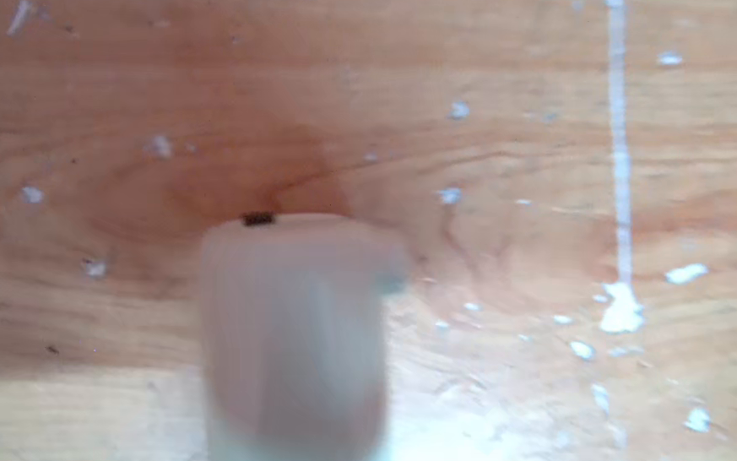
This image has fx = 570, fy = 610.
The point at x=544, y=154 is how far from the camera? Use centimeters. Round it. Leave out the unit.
14
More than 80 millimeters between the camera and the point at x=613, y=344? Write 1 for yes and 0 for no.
1
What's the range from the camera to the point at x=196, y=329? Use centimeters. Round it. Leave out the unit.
13
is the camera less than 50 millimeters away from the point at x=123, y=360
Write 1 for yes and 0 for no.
0
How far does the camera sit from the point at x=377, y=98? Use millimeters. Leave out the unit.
127
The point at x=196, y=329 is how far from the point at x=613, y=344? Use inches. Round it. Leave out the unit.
4
